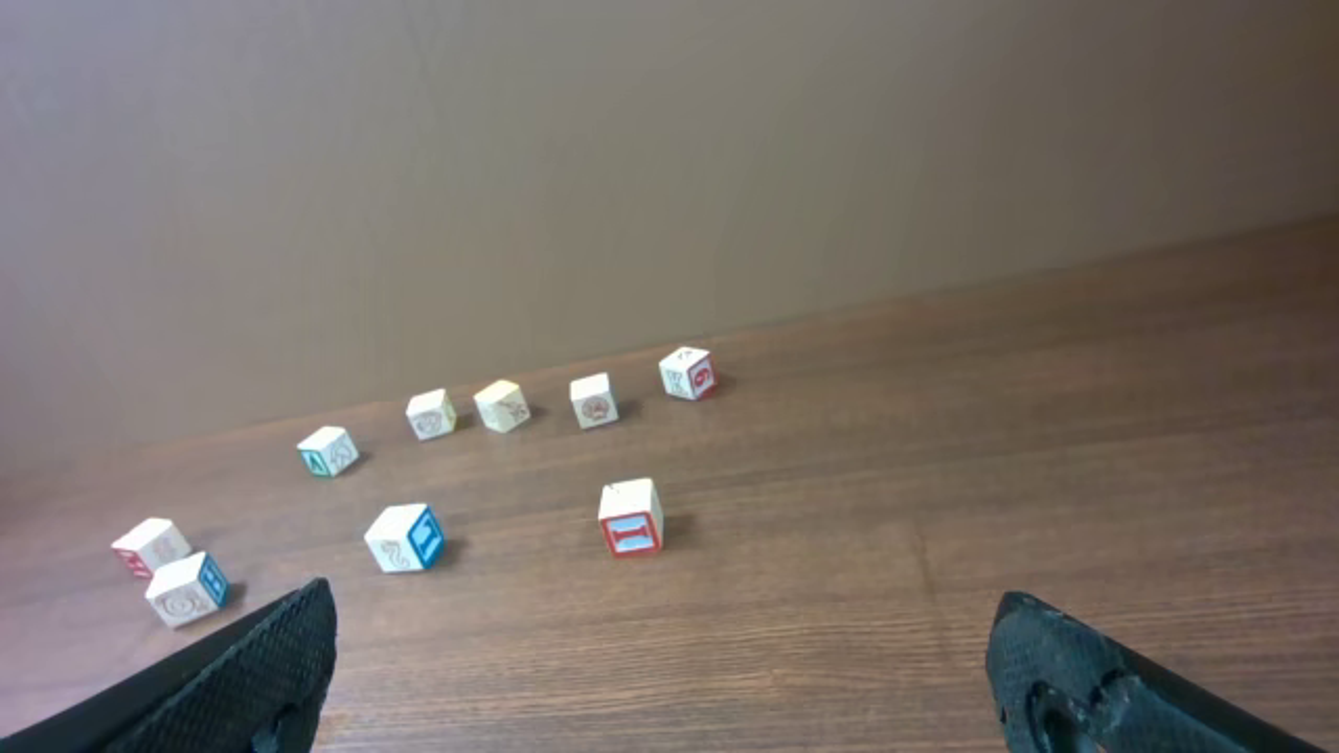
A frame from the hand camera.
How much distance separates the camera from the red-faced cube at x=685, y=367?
520 millimetres

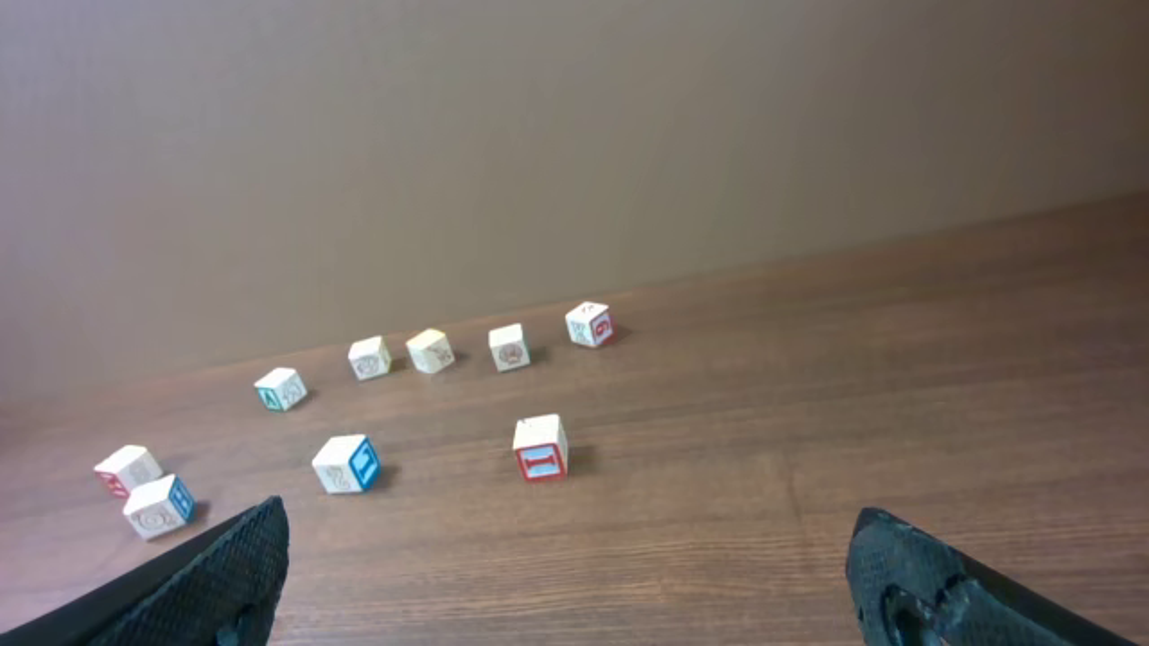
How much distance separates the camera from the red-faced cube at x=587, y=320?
521 millimetres

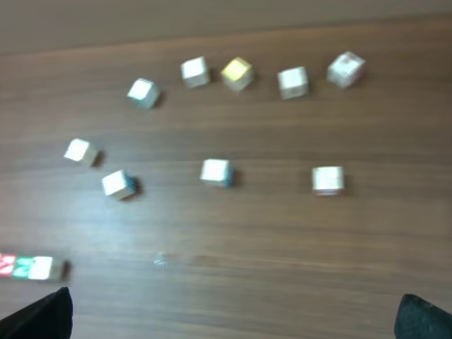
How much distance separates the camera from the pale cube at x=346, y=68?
476 millimetres

